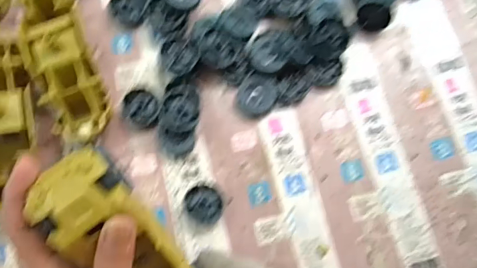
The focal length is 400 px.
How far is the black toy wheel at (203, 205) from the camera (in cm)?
38.4
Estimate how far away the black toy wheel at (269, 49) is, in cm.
40.2
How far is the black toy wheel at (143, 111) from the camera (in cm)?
40.0
